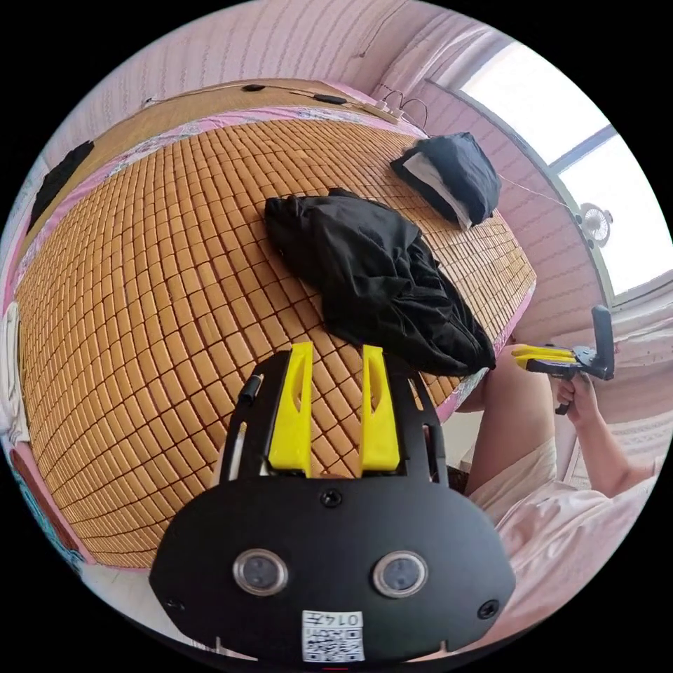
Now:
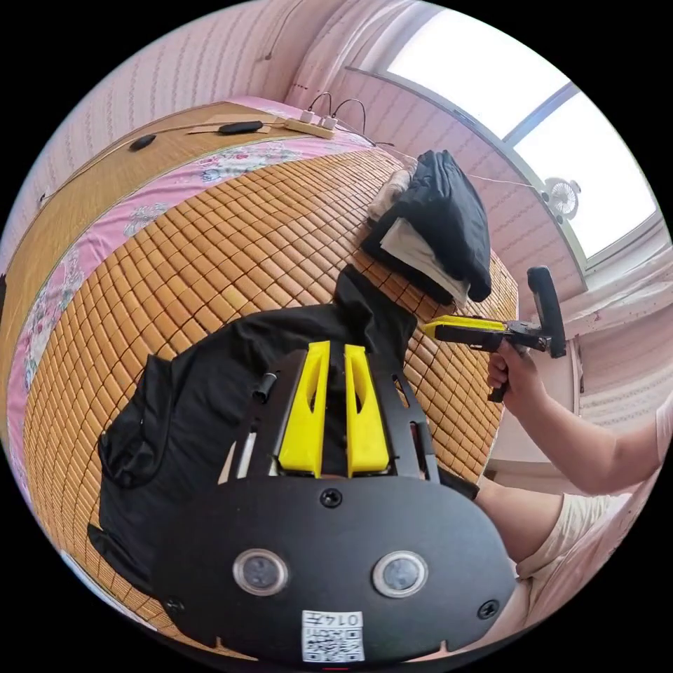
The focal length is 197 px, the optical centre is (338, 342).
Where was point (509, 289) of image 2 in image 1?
[524, 269]
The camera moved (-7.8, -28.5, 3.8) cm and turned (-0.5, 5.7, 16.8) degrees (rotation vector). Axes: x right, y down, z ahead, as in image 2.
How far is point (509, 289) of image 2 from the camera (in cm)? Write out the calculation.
In image 1: (524, 269)
Lens distortion: too large to triangulate
Depth ~ 55.6 cm
